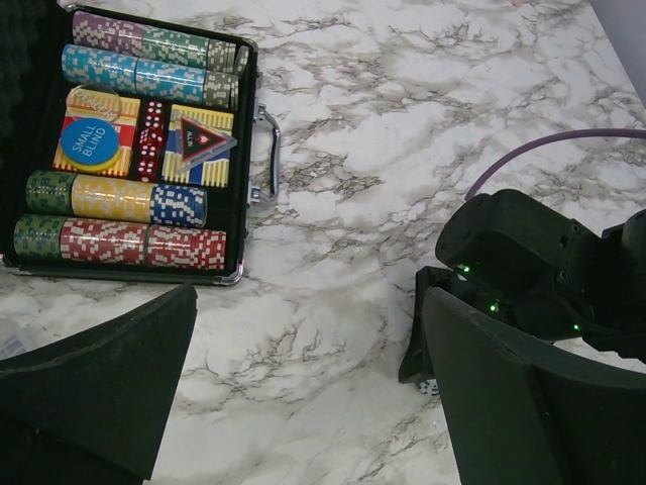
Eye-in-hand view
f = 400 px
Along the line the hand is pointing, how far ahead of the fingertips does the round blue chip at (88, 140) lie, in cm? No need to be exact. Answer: 24 centimeters
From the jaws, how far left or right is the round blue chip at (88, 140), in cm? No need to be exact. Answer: Left 22 centimeters
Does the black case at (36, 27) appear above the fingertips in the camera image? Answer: Yes
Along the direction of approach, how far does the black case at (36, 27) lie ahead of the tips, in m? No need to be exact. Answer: 0.33 meters
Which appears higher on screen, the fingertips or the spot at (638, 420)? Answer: The fingertips
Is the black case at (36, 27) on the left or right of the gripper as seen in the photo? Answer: Left
